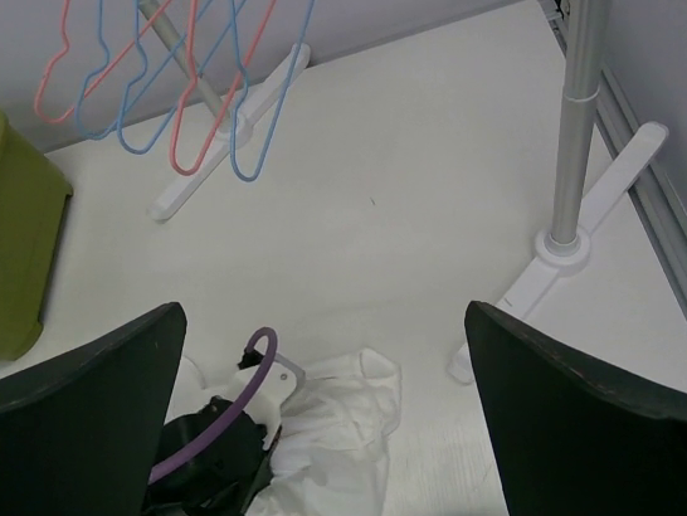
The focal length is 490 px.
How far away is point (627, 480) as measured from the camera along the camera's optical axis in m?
0.07

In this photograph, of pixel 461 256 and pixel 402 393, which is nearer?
pixel 402 393

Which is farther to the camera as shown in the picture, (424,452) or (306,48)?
(306,48)

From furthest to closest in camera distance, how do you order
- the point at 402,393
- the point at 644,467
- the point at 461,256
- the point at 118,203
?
the point at 118,203 > the point at 461,256 > the point at 402,393 > the point at 644,467

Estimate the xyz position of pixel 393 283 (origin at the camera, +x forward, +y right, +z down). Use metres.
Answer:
(0.603, 0.060, 0.031)

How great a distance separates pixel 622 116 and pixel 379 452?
51.3cm

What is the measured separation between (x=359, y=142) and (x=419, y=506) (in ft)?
1.56

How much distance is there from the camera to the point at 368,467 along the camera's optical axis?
1.703ft

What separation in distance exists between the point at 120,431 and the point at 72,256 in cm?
77.8

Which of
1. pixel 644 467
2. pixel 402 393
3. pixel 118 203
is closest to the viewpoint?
pixel 644 467

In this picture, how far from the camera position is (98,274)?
74.2 centimetres

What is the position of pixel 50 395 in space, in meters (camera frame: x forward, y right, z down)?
(0.079, -0.048, 0.023)

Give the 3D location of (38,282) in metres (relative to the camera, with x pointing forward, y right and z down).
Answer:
(0.717, -0.459, 0.037)

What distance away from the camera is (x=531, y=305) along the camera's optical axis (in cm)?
53.4

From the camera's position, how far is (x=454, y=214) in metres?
0.62

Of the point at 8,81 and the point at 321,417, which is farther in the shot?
the point at 8,81

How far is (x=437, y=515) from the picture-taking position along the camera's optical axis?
48.3 centimetres

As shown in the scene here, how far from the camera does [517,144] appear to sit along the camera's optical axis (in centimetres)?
64.2

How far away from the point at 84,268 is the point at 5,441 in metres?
0.78

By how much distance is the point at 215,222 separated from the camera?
2.375 ft

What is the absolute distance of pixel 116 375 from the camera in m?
0.10

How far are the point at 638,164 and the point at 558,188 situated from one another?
7.33 inches

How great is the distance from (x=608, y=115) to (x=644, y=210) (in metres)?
0.15
